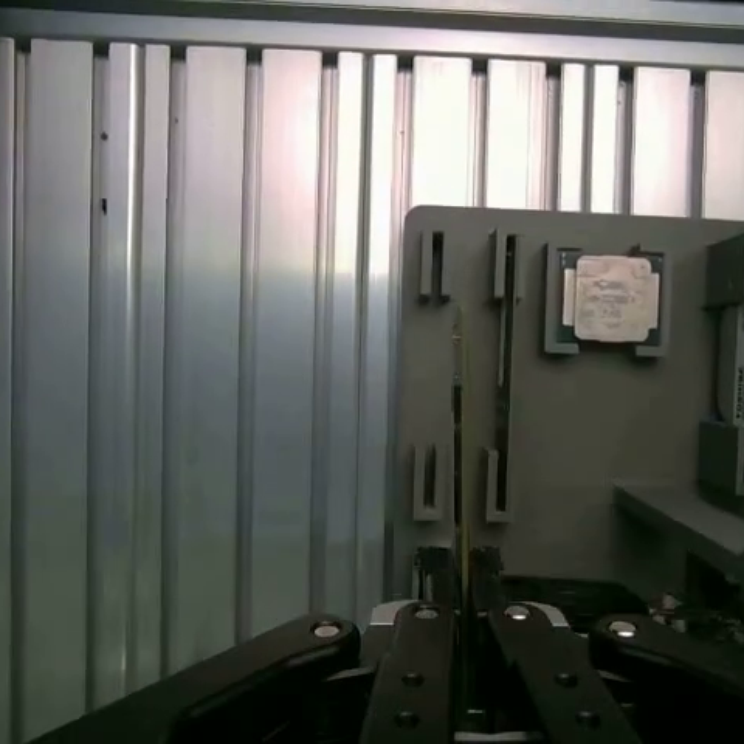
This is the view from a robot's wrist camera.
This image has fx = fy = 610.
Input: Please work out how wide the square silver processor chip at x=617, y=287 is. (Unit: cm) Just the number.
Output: 4
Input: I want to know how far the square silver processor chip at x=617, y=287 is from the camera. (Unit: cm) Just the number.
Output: 31
